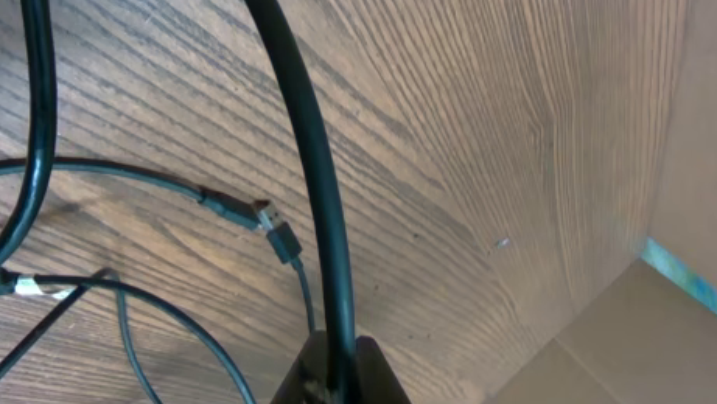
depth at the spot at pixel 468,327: 57.9 cm
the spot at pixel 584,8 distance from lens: 31.6 cm
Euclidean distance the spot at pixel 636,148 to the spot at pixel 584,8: 27.7 cm
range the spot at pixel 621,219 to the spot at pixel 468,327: 27.6 cm
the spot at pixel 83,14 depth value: 15.5 cm
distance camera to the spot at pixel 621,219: 68.2 cm
